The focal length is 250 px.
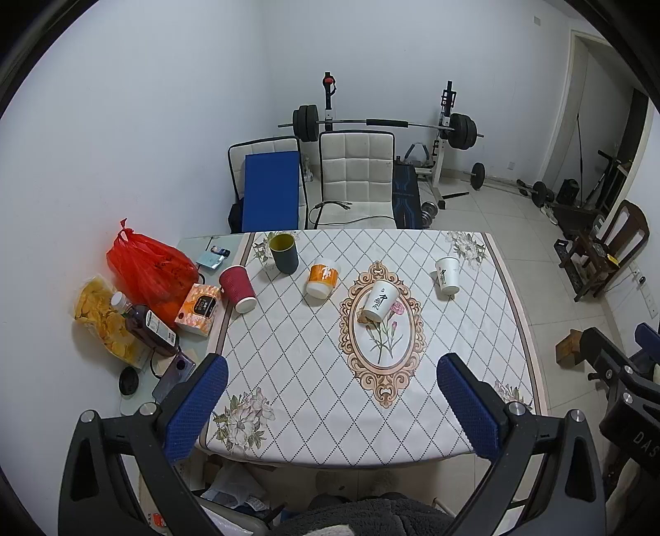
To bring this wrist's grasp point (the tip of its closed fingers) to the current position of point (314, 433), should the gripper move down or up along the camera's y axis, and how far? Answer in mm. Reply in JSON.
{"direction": "down", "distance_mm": 295}

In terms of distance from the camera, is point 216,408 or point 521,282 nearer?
point 216,408

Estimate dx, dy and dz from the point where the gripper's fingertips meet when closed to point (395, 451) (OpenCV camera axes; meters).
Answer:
(0.135, 0.328, 0.301)

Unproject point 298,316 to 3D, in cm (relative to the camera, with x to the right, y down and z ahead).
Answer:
(-8.7, 9.6, 65.1)

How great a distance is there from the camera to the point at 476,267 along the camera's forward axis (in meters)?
0.716

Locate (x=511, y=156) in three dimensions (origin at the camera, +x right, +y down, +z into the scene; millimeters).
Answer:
(2001, -1371, 2038)

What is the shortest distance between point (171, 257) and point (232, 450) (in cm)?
53.8

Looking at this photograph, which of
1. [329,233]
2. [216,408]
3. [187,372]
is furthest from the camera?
[329,233]

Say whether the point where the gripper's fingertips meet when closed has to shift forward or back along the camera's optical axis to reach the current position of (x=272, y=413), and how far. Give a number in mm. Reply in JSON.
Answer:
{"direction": "forward", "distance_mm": 367}

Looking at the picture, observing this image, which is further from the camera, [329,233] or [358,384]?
[329,233]

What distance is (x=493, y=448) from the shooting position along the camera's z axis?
0.060 meters

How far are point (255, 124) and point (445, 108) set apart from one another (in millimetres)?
1530

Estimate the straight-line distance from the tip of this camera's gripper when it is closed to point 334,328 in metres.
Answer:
0.501

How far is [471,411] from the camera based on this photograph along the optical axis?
80mm

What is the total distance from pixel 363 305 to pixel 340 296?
0.226 ft

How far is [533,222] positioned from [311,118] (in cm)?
238.5

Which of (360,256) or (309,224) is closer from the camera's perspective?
(360,256)

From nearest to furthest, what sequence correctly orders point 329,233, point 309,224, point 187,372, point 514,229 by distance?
1. point 187,372
2. point 329,233
3. point 309,224
4. point 514,229

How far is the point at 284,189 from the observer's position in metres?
1.215

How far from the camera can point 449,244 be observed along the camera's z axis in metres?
0.781

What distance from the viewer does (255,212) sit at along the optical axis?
1227 mm

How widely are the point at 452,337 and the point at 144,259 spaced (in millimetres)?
838

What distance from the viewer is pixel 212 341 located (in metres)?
0.607

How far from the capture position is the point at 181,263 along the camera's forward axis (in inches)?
25.64

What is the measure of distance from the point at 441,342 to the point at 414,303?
0.129 metres

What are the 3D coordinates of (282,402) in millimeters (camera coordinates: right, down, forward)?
(-111, 277, 514)

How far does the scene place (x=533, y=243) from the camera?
178.9 cm
